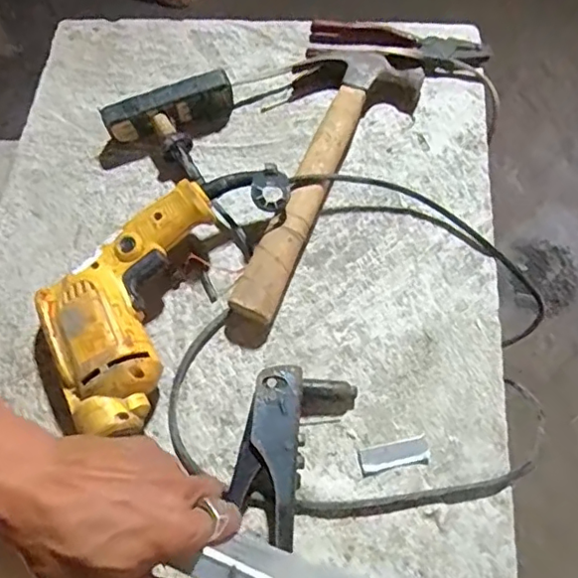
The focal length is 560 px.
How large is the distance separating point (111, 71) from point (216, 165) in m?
0.181

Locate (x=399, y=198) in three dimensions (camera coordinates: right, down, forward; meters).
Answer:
(0.109, -0.089, 0.548)

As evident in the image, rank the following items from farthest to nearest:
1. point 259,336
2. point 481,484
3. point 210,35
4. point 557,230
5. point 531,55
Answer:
point 531,55, point 557,230, point 210,35, point 259,336, point 481,484

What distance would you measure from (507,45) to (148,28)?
83.56 inches

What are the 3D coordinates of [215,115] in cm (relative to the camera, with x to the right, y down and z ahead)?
(-7.7, -18.1, 58.4)

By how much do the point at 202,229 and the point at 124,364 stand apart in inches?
6.28

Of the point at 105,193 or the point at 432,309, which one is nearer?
the point at 432,309

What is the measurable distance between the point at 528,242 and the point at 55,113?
1573 mm

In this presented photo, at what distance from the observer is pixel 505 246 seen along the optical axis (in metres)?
1.834

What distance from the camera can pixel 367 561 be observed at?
0.431 metres

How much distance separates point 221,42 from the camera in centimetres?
63.3

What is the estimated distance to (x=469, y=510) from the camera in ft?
1.452

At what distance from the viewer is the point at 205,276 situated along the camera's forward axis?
1.741 ft

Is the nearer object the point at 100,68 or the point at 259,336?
the point at 259,336

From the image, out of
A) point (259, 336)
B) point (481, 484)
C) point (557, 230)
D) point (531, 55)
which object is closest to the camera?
point (481, 484)

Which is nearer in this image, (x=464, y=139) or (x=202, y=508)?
(x=202, y=508)

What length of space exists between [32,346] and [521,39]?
240.8 centimetres

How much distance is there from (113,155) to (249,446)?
337 mm

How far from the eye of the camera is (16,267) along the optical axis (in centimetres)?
54.2

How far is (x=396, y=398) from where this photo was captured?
0.482 meters

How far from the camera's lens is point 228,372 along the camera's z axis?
1.628ft

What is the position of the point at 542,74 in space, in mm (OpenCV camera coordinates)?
(1045, -881, 2301)

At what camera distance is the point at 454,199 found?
0.546 metres
